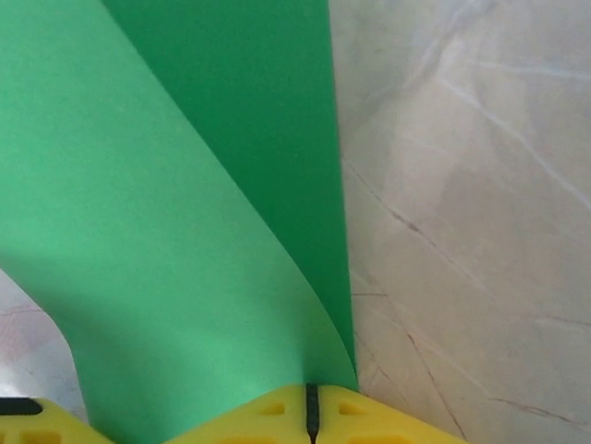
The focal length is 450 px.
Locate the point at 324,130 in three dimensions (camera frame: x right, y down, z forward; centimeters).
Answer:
(0.5, -1.4, 7.0)

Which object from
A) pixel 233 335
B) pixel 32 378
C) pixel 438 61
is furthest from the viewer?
pixel 32 378

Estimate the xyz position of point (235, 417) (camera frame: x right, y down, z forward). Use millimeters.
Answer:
(-10, 33, 75)

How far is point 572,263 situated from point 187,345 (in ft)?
0.27

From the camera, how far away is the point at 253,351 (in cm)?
9.4

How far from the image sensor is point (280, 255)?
8.1cm

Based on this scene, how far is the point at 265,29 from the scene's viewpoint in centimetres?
6.7

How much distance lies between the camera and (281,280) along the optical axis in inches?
3.25

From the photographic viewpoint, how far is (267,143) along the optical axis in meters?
0.07

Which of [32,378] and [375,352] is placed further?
[32,378]

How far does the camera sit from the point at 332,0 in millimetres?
65

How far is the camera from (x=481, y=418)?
7.4cm

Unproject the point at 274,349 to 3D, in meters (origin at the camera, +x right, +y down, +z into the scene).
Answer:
(-0.004, 0.026, 0.091)

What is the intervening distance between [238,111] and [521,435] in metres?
0.07

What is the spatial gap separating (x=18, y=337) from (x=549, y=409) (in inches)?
6.35

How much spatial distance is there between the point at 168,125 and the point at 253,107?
0.02 metres

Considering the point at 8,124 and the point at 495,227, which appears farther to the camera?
the point at 8,124

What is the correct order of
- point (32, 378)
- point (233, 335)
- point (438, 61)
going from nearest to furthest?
1. point (438, 61)
2. point (233, 335)
3. point (32, 378)

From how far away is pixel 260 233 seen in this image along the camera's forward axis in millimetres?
80

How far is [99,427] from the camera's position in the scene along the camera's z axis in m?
0.14

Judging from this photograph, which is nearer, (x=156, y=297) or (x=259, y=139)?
(x=259, y=139)

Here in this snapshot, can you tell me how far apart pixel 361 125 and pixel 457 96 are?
0.01 meters

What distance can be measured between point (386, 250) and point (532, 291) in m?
0.02
